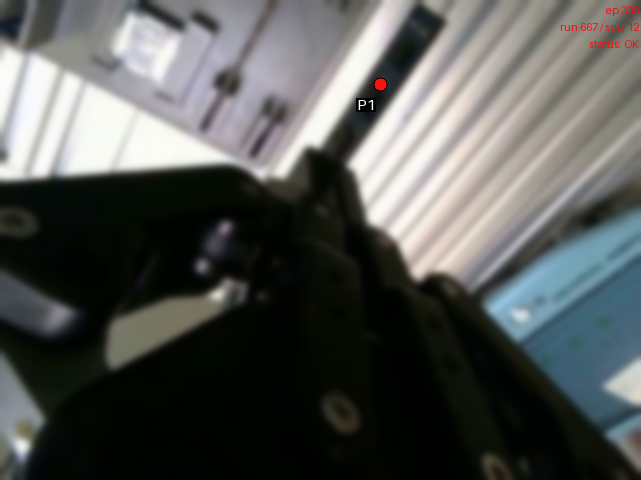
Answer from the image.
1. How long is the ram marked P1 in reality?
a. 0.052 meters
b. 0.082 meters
a
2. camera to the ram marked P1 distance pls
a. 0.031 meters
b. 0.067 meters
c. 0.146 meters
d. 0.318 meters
c
